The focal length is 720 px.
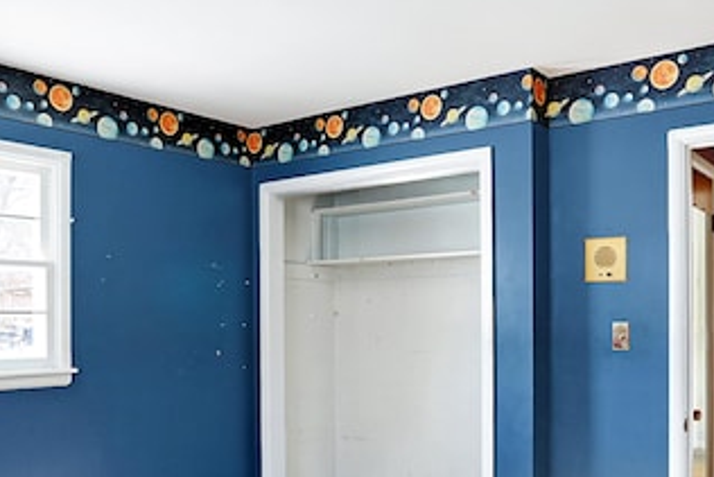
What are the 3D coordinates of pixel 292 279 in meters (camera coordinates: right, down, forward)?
(-0.41, 0.27, 4.61)

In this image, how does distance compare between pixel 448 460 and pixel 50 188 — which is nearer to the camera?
pixel 50 188

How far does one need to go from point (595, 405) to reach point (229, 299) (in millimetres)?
2136

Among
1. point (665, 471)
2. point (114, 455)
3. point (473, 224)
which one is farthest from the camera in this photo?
point (473, 224)

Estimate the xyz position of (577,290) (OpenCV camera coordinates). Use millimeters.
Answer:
(1013, 247, 3298)

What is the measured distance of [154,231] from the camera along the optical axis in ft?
12.7

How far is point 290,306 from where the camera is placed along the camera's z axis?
460cm

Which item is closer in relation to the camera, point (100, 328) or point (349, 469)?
point (100, 328)

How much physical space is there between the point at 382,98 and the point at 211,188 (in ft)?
3.70

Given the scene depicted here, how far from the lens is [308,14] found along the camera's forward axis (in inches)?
109

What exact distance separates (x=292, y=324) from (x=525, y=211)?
1.86 meters

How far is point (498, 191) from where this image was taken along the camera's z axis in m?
3.42

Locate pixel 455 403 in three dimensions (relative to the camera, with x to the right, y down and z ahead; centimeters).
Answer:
(61, 102, 435)

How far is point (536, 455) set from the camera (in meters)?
3.22

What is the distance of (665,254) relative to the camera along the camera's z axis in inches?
121

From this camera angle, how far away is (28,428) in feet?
10.7

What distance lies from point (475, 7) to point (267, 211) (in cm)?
202

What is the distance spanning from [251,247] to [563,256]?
1893mm

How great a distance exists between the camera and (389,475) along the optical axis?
15.0ft

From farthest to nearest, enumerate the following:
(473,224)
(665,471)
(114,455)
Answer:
(473,224)
(114,455)
(665,471)

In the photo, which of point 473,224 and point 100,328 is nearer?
point 100,328

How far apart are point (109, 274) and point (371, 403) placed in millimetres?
1952

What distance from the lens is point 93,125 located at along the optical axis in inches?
144
